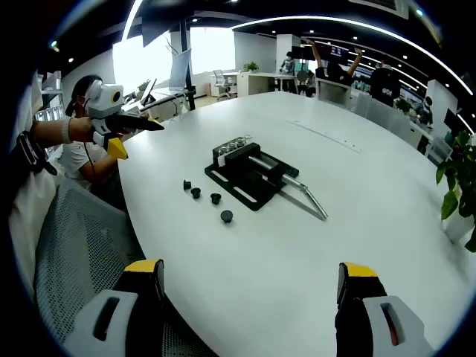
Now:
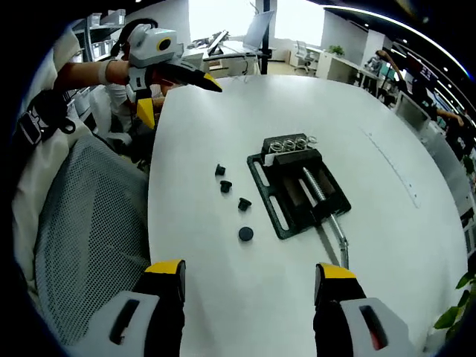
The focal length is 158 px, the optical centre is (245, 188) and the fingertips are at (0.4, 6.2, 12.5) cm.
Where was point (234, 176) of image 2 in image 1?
[199, 184]
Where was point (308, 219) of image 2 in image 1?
[269, 189]
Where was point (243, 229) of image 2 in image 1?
[224, 213]
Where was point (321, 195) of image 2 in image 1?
[270, 167]
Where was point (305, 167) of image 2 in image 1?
[250, 156]
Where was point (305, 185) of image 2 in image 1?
[255, 167]
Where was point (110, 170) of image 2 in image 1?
[94, 209]
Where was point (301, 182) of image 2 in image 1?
[251, 167]
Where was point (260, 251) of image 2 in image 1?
[242, 225]
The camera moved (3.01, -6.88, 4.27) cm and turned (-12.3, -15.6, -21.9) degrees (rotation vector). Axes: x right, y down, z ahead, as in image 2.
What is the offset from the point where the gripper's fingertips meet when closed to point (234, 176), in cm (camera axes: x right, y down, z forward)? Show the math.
Match in image 1: (199, 184)
Lens distortion: small
Without the rotation = (199, 184) rotated by (12.3, 15.6, 21.9) degrees = (253, 142)
Shift in y = 142 - 176 = -34 px
Pixels from centre = 142 - 188 = -46 px
Depth = (focal length * move down - pixels from centre * move ahead) / shift = (158 * (-6.88) - (-46) * 4.27) / (-34) = (-1087.04 - (-196.42)) / (-34) = -890.62 / (-34) = 26.2 cm
Right of the camera = (x - centre x) * depth / focal length = (234 - 245) * 26.2 / 158 = -1.8 cm
Down from the camera = (y - centre y) * depth / focal length = (176 - 188) * 26.2 / 158 = -2.0 cm
From the fingertips = (right, down, depth) - fingertips = (-1.8, -2.0, 26.2) - (0.4, 6.2, 12.5) = (-2.2, -8.2, 13.7) cm
Between the fingers? no
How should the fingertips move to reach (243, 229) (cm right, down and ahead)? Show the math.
Match in image 1: (224, 213)
Lens distortion: small
Without the rotation = (224, 213) rotated by (12.3, 15.6, 21.9) degrees = (265, 178)
Shift in y = 178 - 229 = -51 px
Pixels from centre = 178 - 188 = -10 px
Depth = (focal length * move down - pixels from centre * move ahead) / shift = (158 * (-6.88) - (-10) * 4.27) / (-51) = (-1087.04 - (-42.7)) / (-51) = -1044.34 / (-51) = 20.5 cm
Right of the camera: about -0.3 cm
Down from the camera: about 5.5 cm
From the fingertips = (right, down, depth) - fingertips = (-0.3, 5.5, 20.5) - (0.4, 6.2, 12.5) = (-0.7, -0.7, 8.0) cm
Between the fingers? no
